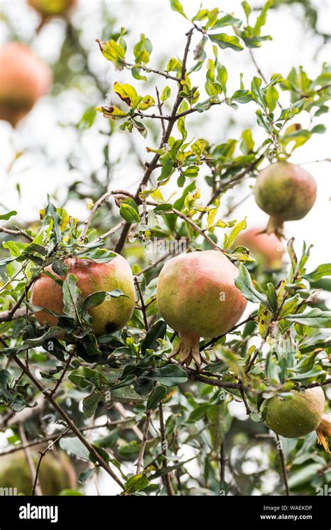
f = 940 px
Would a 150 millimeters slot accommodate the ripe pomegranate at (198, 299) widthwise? Yep
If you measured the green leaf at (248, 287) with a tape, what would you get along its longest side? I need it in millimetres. 47 millimeters
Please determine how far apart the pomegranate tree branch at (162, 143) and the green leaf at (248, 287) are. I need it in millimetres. 185 millimeters
